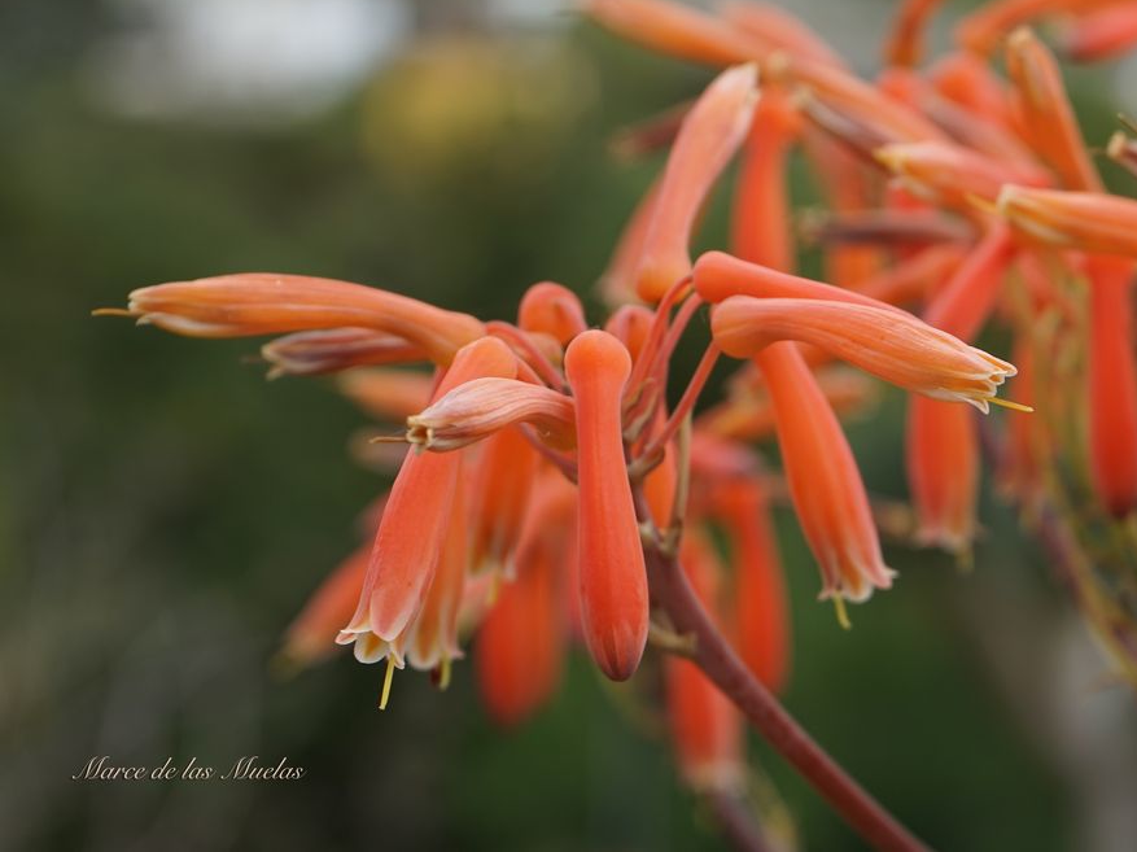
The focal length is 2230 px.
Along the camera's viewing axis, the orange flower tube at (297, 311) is 20.2 centimeters out.
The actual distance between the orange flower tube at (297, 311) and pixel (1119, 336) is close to 8.2 centimeters.
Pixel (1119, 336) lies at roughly 22.4 centimeters from the camera.
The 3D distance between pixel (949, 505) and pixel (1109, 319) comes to 2.7 centimeters.
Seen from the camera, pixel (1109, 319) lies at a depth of 22.4 centimeters.
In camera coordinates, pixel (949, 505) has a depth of 23.8 centimeters.
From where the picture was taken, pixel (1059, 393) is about 23.8 centimeters away.
